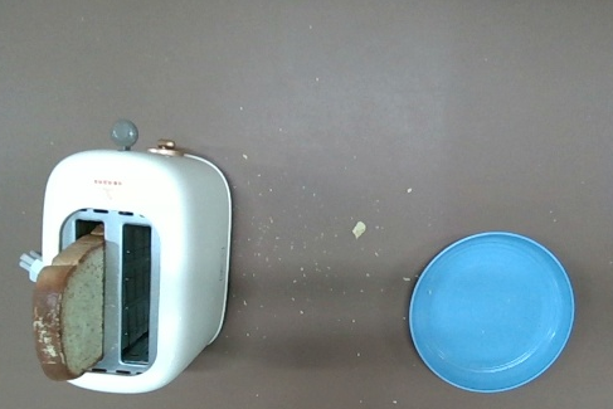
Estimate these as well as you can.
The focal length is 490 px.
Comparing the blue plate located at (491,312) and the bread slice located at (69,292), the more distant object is the blue plate.
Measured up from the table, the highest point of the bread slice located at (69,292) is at 23.6 cm.
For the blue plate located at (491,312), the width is 19.8 cm.
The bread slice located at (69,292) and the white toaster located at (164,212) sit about 9.8 cm from each other.
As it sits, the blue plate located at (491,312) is 1.7 cm tall.
